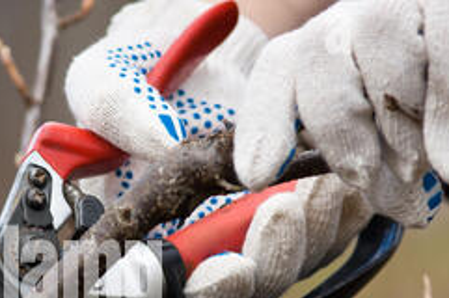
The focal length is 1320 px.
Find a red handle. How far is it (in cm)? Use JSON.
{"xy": [222, 228], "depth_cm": 61.5}
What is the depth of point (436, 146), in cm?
47.0
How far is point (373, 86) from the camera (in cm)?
47.2
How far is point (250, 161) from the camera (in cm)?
48.2
